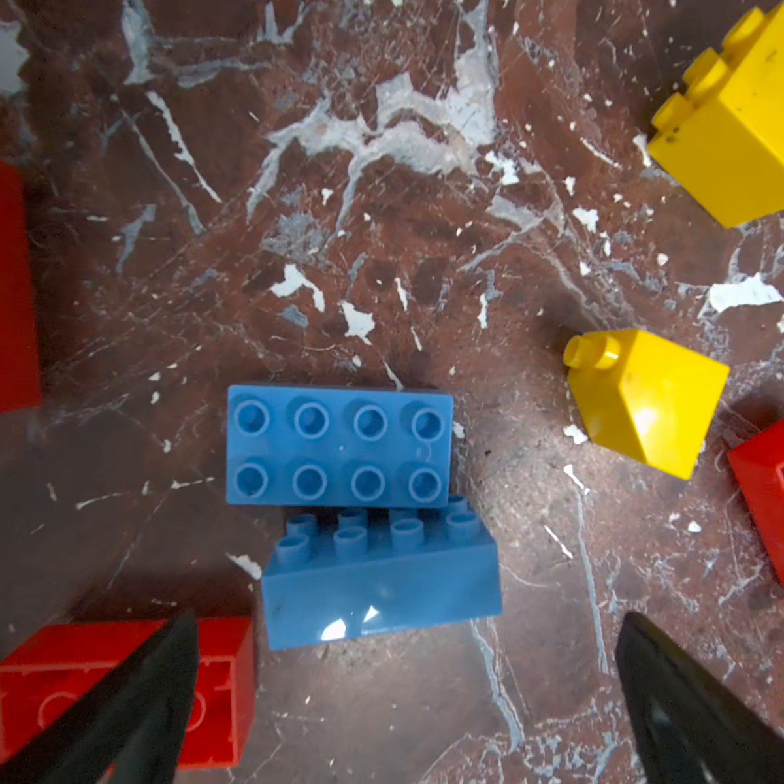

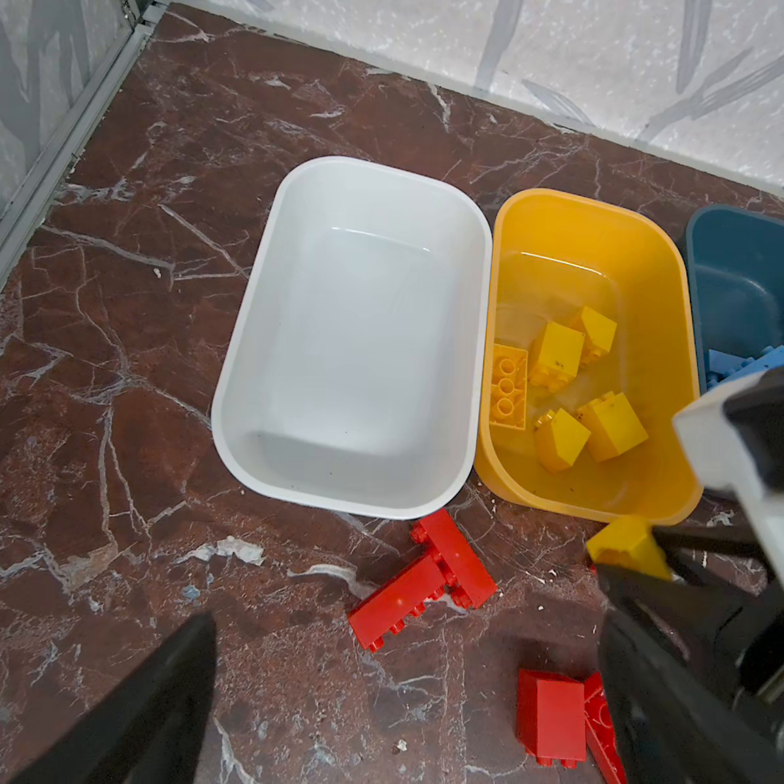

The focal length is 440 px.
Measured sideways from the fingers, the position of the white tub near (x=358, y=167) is 0.032 m left.
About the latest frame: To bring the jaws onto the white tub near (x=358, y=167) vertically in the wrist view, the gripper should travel 0.079 m up.
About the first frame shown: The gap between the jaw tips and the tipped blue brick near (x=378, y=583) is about 0.025 m.
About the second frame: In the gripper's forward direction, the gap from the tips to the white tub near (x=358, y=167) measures 0.318 m.
